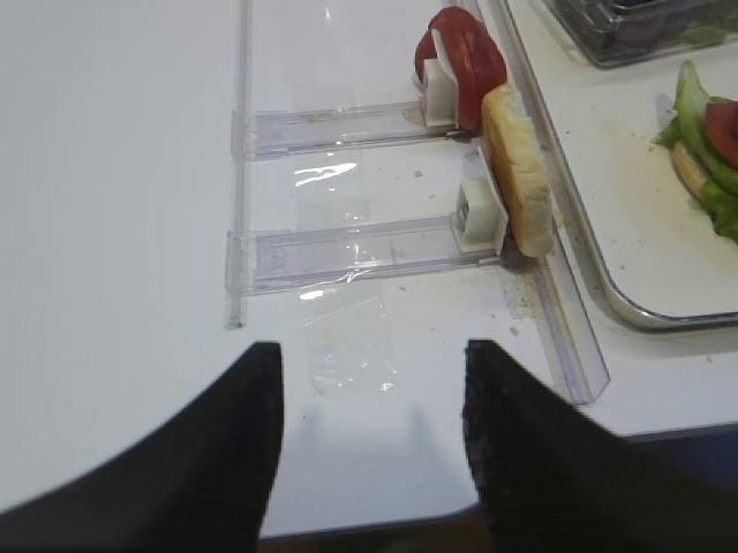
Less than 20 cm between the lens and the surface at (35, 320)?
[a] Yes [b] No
[b] No
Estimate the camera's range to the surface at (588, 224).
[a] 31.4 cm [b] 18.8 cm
[a] 31.4 cm
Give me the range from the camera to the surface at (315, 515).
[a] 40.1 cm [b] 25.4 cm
[b] 25.4 cm
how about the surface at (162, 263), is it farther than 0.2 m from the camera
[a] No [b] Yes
[b] Yes
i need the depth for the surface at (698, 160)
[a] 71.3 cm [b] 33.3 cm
[b] 33.3 cm
